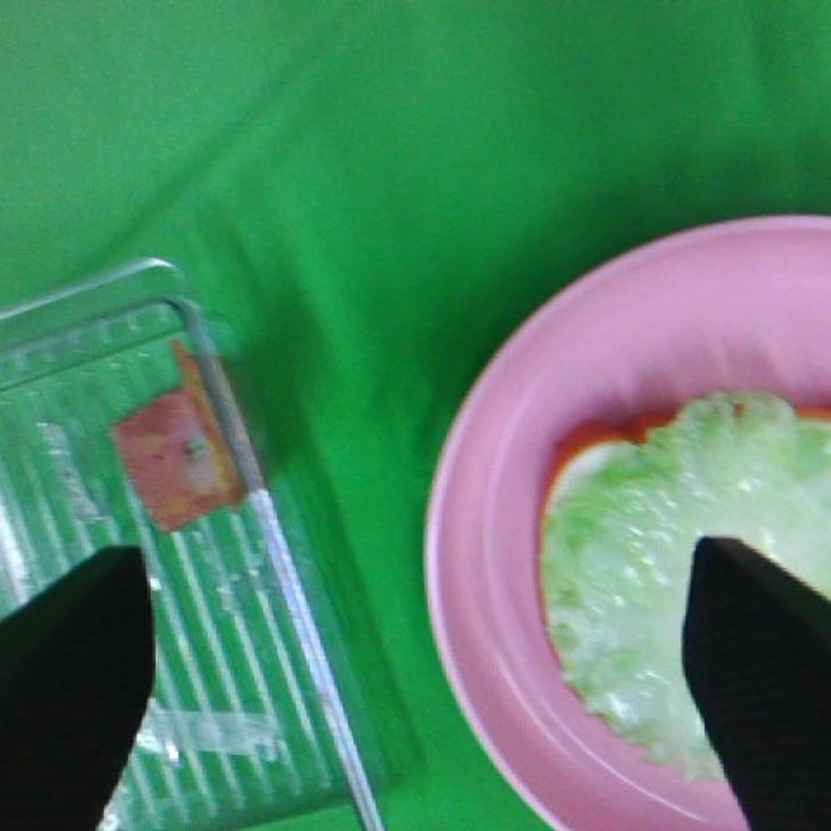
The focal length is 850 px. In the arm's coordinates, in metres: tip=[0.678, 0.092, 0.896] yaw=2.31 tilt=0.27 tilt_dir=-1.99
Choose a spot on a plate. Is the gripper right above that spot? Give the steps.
Plate: pixel (818, 310)
Going straight down, the gripper lands at: (455, 430)
Gap right in the picture ≈ 0.107 m
Gap up in the picture ≈ 0.038 m
Picture right, in the arm's axes = (cos(yaw), sin(yaw)) = (cos(2.31), sin(2.31)) = (-0.674, 0.739)
Picture up, in the arm's axes = (-sin(yaw), cos(yaw)) = (-0.739, -0.674)
Move = gap right × picture right + gap up × picture up = 0.107 × (-0.674, 0.739) + 0.038 × (-0.739, -0.674) = (-0.100, 0.053) m
New position = tip + move = (0.678, 0.092) + (-0.100, 0.053) = (0.578, 0.145) m
Length of the move = √((-0.100)² + 0.053²) = 0.113 m
Lined up (within 0.02 m)? 0.113 ≥ 0.02, so no
